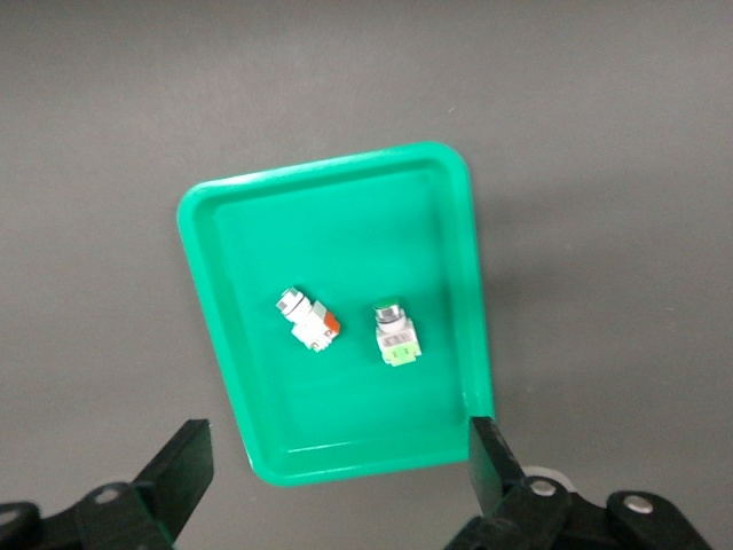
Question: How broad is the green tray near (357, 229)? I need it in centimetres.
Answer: 26.2 centimetres

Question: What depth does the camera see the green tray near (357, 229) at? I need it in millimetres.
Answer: 430 millimetres

